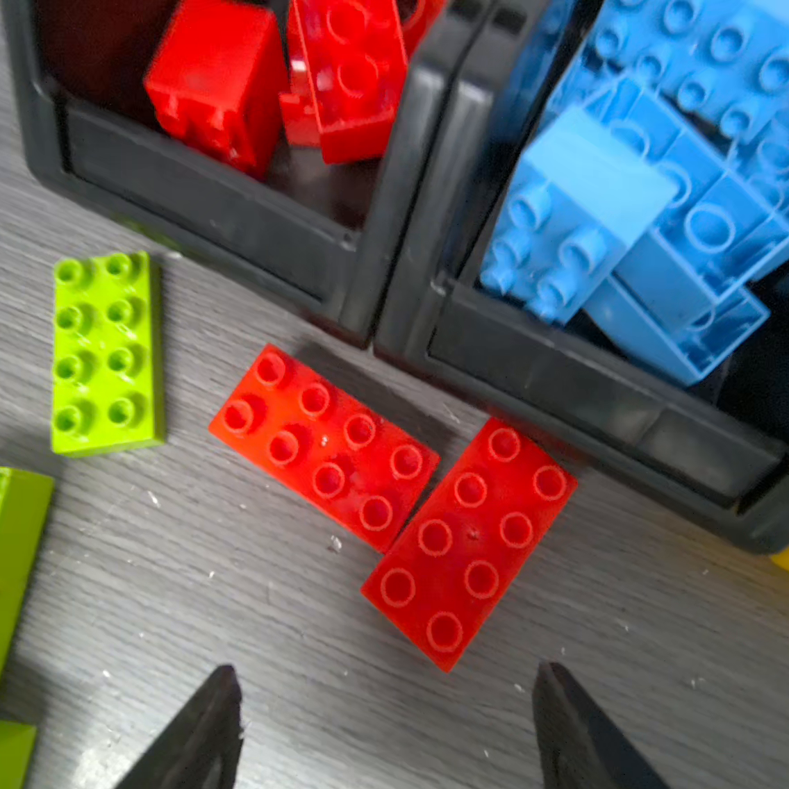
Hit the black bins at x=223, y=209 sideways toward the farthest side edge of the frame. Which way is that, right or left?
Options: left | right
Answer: right
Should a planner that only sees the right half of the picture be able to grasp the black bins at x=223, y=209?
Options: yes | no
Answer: no
